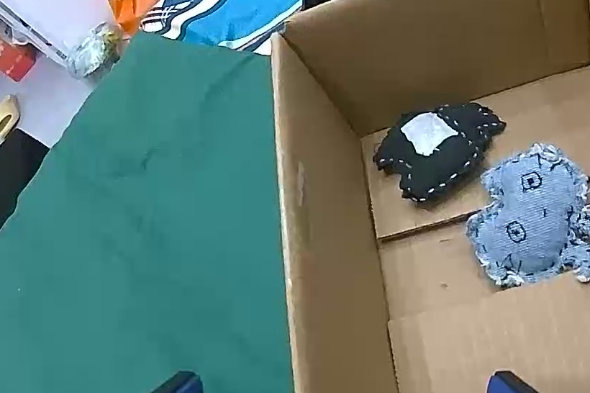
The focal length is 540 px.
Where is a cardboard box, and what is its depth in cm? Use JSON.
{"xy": [326, 240], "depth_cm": 19.8}
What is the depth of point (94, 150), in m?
0.421
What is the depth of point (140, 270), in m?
0.341
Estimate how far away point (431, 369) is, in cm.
21.9
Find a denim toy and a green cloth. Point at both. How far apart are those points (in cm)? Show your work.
Denim toy: at (538, 218), depth ≈ 20.8 cm
Green cloth: at (139, 240), depth ≈ 35.3 cm
Offset across the image ≈ 22.2 cm
Depth offset = 35.3 − 20.8 = 14.5 cm
Total distance = √(offset across the image² + depth offset²) = √(22.2² + 14.5²) = 26.5 cm
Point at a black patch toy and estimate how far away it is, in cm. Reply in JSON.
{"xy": [437, 150], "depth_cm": 23.7}
